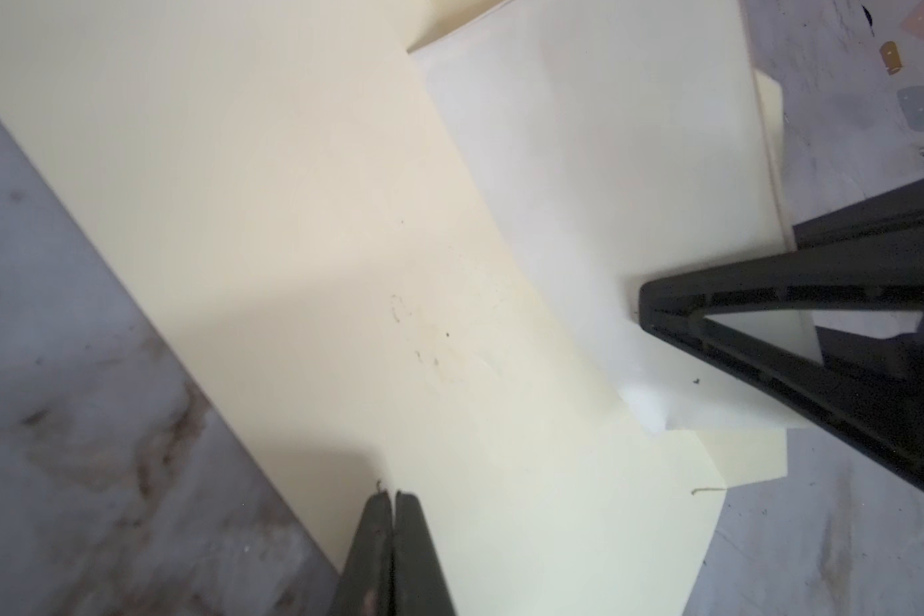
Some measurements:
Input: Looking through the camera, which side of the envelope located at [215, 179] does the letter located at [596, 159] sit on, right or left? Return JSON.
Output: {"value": "right"}
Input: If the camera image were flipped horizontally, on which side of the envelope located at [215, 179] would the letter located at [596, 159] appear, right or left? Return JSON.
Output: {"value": "left"}
